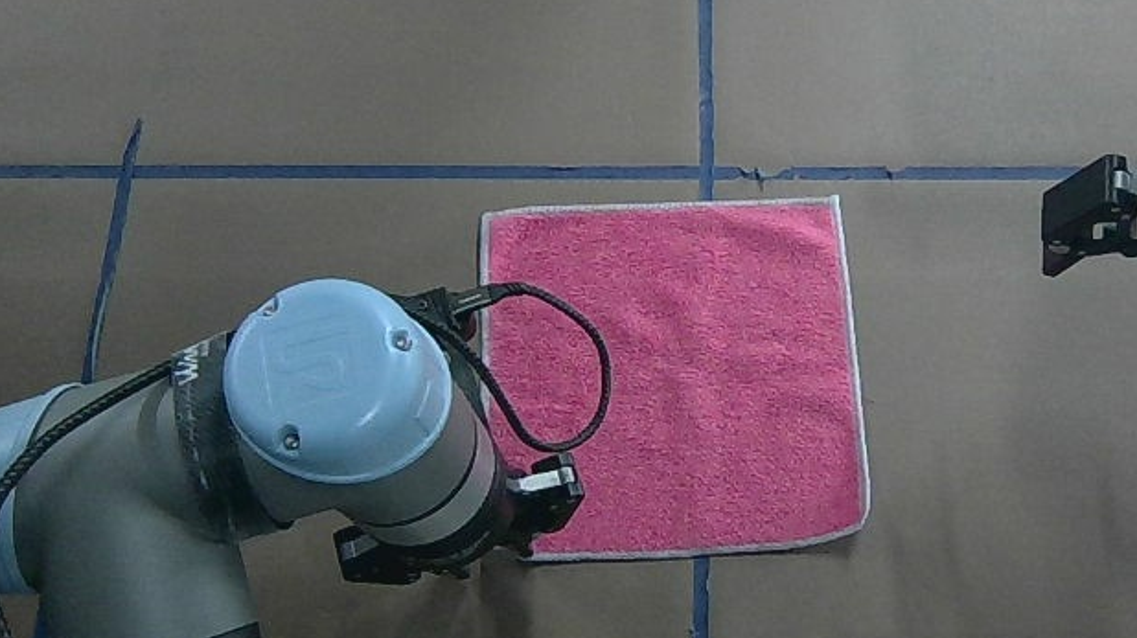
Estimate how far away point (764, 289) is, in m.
0.864
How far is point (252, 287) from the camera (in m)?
0.861
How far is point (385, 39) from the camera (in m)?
0.932
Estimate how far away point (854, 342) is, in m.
0.853
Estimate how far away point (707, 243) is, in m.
0.870
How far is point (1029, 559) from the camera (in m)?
0.803
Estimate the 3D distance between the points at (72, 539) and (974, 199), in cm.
60.4
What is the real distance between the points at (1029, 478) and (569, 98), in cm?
41.4
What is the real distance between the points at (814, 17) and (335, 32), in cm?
34.8
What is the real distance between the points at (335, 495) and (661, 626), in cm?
31.9
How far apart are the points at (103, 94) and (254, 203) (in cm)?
14.3
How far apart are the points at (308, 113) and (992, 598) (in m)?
0.572
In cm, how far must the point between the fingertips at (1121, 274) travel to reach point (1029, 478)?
16.0
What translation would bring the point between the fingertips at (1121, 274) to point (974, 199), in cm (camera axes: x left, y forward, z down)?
5.3, 16.2, -5.9
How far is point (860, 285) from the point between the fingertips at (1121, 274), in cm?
19.4
